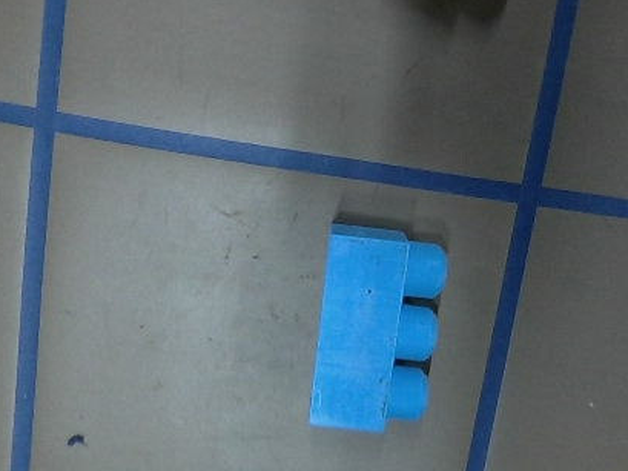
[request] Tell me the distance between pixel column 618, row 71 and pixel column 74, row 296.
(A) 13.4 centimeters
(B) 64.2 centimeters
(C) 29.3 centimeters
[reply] (C) 29.3 centimeters
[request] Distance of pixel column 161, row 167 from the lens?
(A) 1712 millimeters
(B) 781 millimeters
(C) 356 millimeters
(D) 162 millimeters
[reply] (C) 356 millimeters
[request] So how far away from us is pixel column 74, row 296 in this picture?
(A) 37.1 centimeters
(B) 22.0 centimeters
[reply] (A) 37.1 centimeters
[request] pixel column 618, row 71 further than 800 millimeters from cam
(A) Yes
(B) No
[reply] (B) No
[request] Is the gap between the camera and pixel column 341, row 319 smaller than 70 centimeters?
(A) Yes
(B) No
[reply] (A) Yes
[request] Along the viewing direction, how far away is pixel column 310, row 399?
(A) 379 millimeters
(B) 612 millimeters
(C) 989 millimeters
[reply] (A) 379 millimeters
